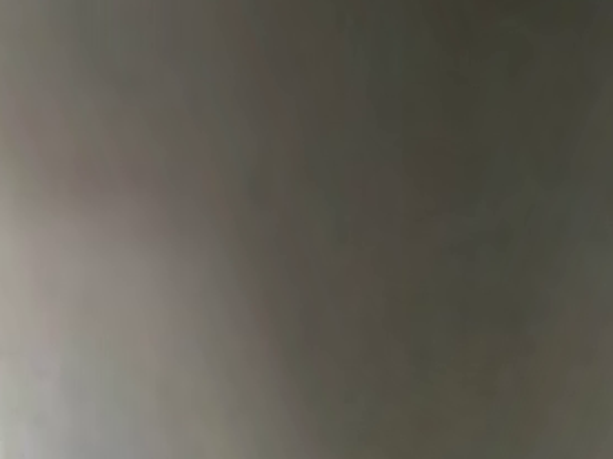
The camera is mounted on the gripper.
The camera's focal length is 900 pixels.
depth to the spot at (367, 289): 2.2 in.
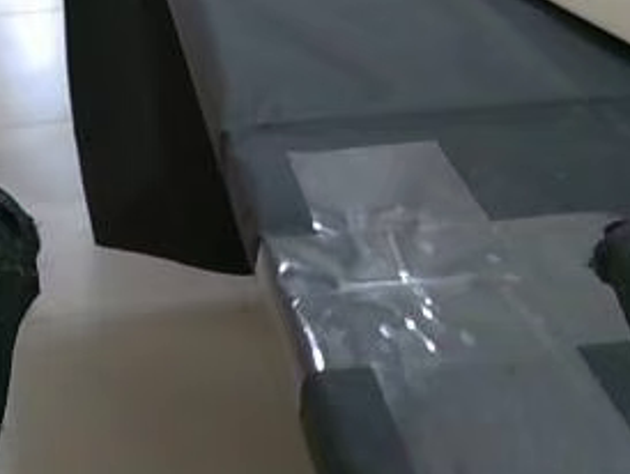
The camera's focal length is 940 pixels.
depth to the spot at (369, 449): 8.4 in.
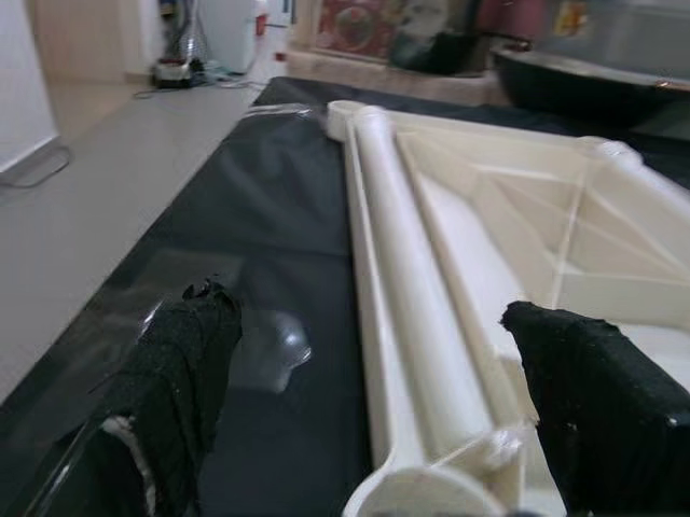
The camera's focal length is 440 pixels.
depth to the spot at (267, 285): 10.2 in.
